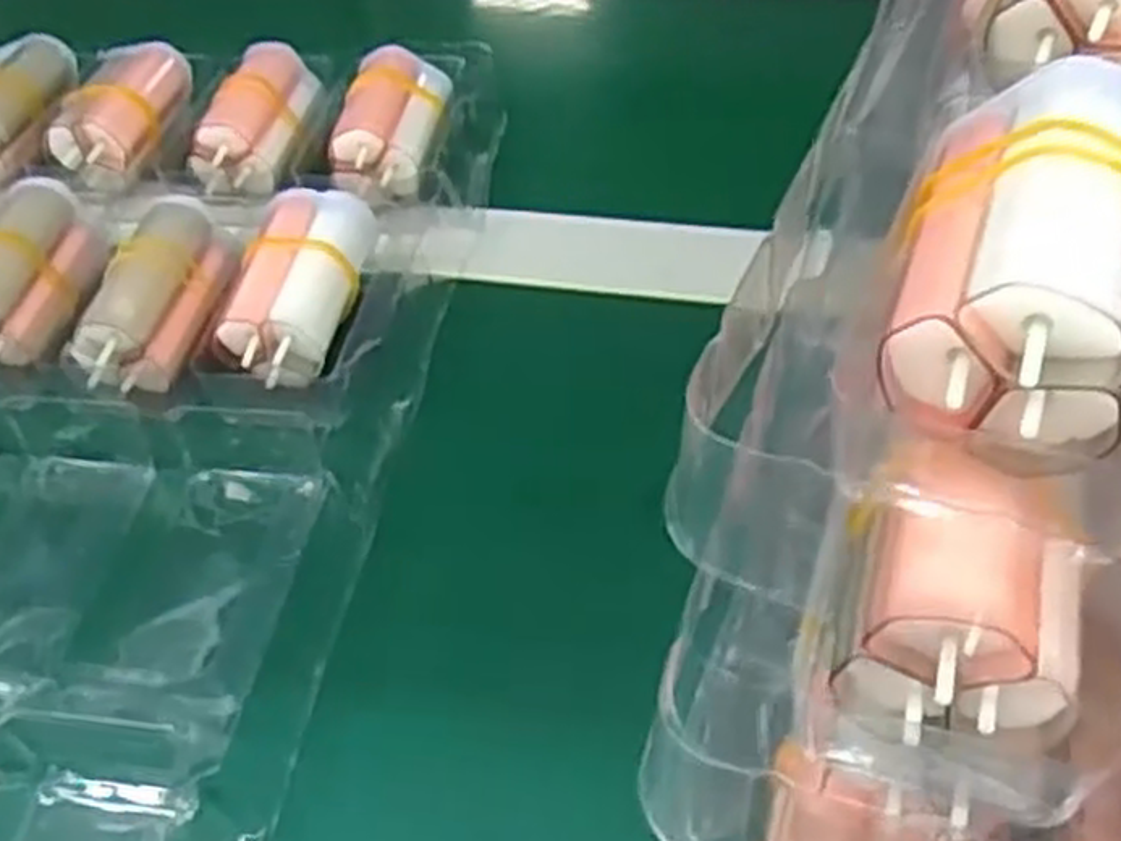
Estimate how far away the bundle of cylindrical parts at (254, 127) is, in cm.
43.9
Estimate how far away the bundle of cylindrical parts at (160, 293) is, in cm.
36.8
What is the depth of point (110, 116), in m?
0.429
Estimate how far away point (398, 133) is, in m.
0.414
